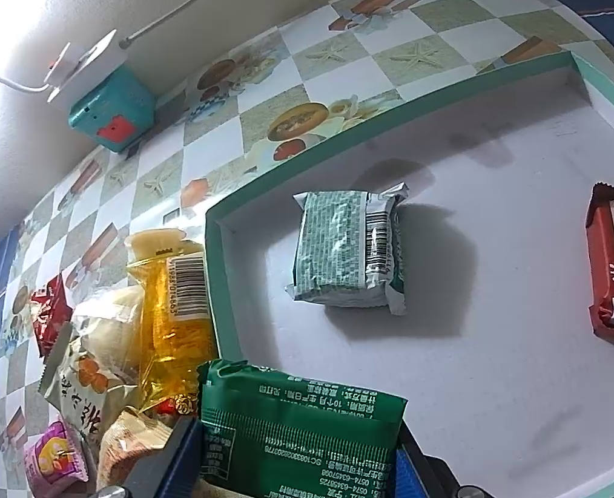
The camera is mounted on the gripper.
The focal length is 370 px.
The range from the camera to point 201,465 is 3.8 inches.
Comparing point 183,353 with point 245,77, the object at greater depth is point 245,77.
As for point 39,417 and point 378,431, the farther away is point 39,417.
